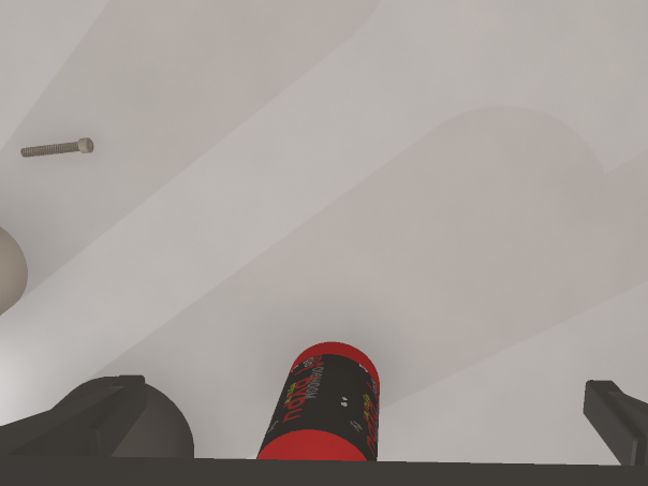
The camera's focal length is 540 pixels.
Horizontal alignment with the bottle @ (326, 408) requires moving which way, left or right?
left

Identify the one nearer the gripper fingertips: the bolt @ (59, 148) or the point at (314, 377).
the point at (314, 377)

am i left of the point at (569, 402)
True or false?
true

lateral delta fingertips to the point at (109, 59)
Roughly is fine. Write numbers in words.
left by thirteen centimetres

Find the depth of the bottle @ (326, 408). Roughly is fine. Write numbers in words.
twenty-three centimetres

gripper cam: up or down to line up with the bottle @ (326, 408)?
down

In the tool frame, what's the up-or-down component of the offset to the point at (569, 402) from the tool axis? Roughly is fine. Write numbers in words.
down by eight centimetres

